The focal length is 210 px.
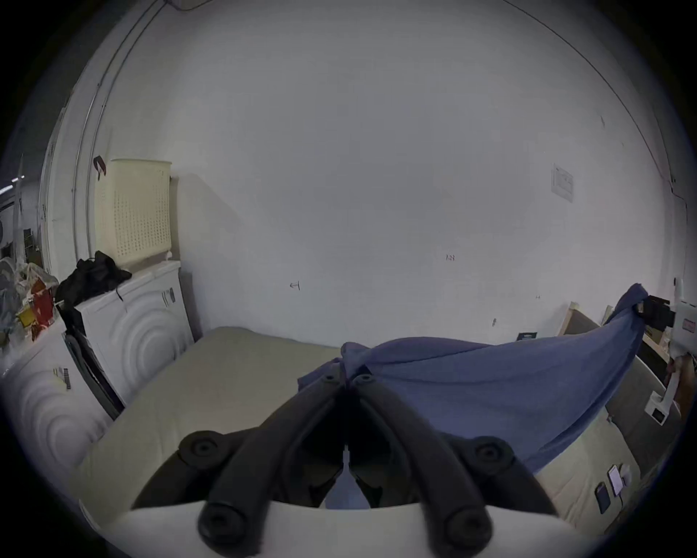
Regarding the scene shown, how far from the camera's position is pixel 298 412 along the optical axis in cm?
6.7

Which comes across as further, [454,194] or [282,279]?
[282,279]

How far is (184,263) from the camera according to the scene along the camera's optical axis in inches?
35.88

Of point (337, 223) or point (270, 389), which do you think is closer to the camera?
point (270, 389)

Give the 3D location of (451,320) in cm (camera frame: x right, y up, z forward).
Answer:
(47.6, -18.6, 87.0)

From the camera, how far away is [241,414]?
0.497 meters

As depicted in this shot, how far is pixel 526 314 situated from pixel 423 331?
61.3 cm

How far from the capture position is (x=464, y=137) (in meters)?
0.621

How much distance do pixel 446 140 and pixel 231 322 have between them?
133.4 cm

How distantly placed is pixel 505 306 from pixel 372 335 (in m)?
0.687

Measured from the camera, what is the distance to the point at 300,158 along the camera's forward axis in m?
0.711

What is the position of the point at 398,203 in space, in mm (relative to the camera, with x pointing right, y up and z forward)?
(191, 294, 740)

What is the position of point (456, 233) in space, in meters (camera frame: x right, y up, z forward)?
(0.437, 0.190, 0.753)

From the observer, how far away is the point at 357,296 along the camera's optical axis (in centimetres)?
87.2

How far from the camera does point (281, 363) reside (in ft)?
2.520

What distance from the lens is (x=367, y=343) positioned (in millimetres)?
935

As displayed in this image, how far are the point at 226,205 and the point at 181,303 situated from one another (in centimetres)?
54.1

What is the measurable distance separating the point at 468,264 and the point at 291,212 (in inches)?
30.33

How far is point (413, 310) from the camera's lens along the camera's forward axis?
86.9 centimetres

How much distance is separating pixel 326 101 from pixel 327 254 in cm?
64.5

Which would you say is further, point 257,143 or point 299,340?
point 299,340
